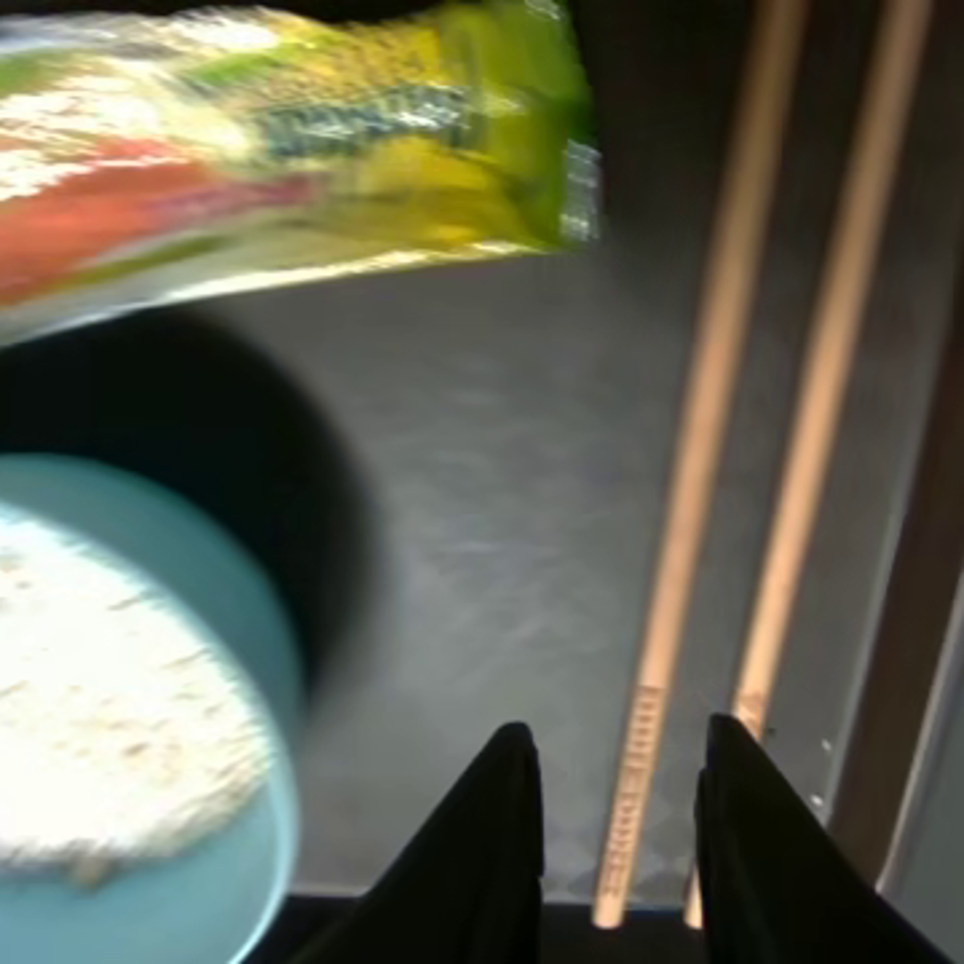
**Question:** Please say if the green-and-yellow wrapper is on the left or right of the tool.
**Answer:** To bring the tool in line with the green-and-yellow wrapper, nudge it left.

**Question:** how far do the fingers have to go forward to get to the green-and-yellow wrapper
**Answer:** Depth-wise, along the approach, the green-and-yellow wrapper lies in front of the fingers by 86 millimetres.

